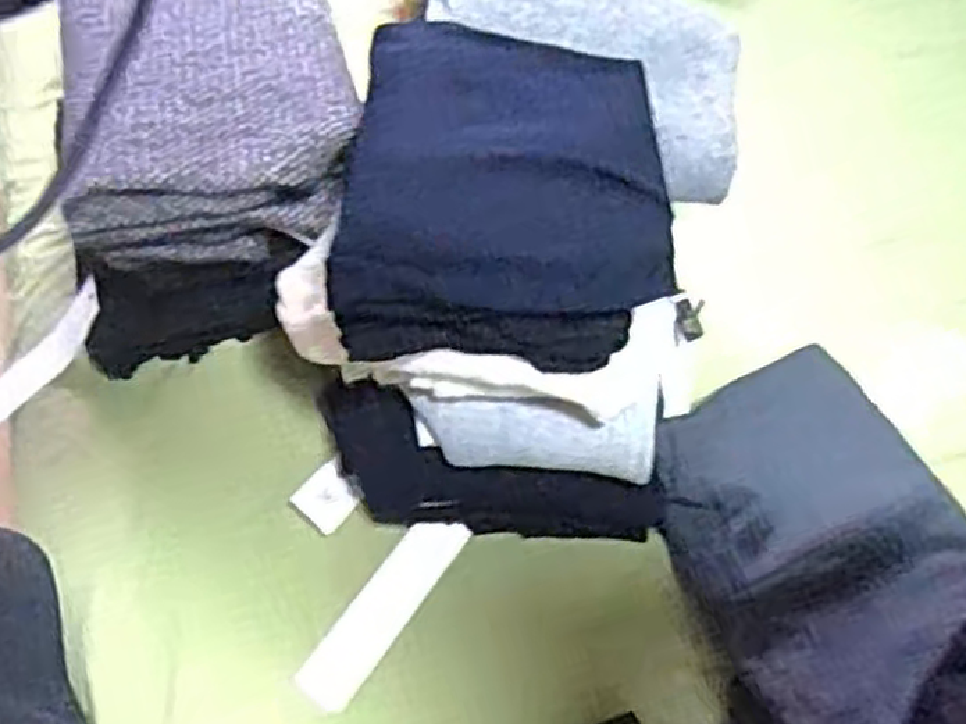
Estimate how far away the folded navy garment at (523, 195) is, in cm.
79.0
